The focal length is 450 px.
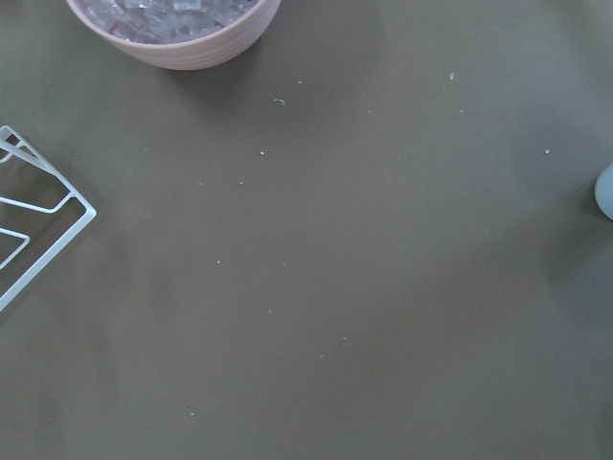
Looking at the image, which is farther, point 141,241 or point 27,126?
point 27,126

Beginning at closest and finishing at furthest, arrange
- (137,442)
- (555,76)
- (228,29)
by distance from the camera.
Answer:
(228,29)
(137,442)
(555,76)

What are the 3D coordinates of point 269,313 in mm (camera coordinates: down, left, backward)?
(72, 33, -395)

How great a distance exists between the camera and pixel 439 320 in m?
0.386

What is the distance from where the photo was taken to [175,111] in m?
0.438

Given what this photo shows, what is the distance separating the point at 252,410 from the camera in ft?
1.249

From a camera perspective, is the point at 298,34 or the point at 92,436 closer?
the point at 92,436

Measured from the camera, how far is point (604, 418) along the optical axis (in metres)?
0.364

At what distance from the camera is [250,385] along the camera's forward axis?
38.5 cm

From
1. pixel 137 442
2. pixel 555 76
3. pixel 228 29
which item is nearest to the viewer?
pixel 228 29

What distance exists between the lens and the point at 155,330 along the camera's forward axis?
0.398 meters

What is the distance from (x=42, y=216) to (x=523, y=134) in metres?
0.459

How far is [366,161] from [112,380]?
301mm

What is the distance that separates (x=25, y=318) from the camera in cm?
40.7

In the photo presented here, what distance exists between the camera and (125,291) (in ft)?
1.334

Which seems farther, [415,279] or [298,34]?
[298,34]

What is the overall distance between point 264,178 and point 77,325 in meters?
0.216

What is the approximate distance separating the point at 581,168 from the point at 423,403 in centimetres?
25.4

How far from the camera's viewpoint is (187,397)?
0.386m

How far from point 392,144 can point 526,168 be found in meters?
0.123

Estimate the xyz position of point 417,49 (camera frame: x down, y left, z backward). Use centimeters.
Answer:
(-17.9, -10.8, -43.5)

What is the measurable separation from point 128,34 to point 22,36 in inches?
6.20

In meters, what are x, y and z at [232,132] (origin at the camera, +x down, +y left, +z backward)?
(-0.096, 0.072, -0.430)
